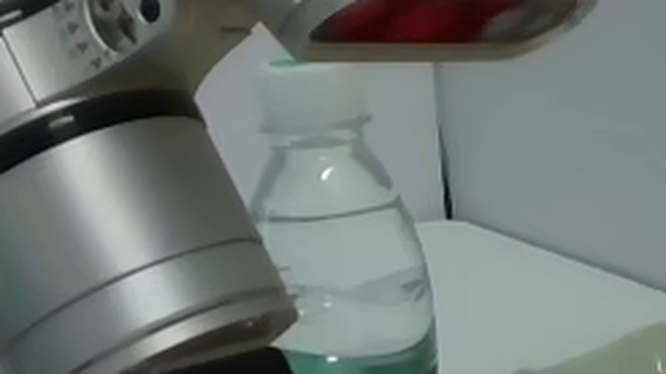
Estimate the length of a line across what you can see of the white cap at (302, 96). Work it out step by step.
True span ≈ 3.0 cm
Endpoints: (261, 96), (364, 96)
Apparent span = 364 - 261 = 103 px
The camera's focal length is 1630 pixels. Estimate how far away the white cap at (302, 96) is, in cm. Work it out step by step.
Depth = focal length · true span / apparent span = 1630 · 3.0 / 103 = 47.5 cm
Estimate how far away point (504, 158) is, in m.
0.980
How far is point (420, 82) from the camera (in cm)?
102.8
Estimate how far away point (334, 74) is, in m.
0.475
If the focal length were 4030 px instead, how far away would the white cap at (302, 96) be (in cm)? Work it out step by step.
Depth = focal length · true span / apparent span = 4030 · 3.0 / 103 = 117.4 cm
